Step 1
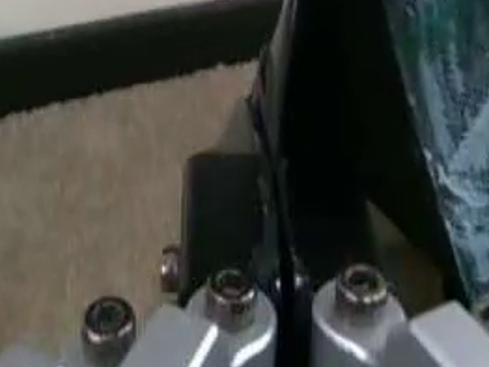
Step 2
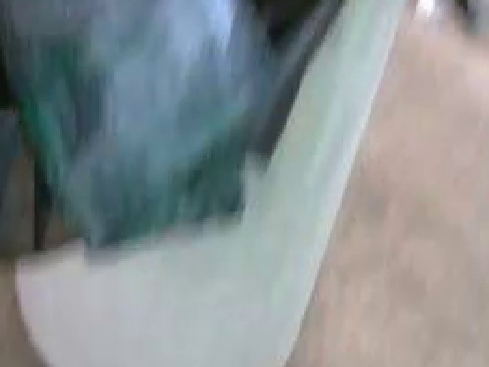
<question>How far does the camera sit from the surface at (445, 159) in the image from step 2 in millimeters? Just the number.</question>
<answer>658</answer>
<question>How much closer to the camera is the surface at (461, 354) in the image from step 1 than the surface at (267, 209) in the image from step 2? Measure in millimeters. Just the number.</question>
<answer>231</answer>
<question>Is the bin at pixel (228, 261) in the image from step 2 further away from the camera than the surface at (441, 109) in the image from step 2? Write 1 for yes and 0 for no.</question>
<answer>0</answer>
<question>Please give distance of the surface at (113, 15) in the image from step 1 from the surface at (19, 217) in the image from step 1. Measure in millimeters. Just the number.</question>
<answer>142</answer>
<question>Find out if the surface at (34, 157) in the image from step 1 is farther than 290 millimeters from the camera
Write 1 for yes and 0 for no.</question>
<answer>1</answer>
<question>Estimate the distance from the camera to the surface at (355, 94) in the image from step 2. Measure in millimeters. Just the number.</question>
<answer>302</answer>
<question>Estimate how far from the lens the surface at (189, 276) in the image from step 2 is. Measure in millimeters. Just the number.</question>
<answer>316</answer>
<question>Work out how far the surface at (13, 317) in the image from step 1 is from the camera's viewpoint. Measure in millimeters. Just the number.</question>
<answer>375</answer>
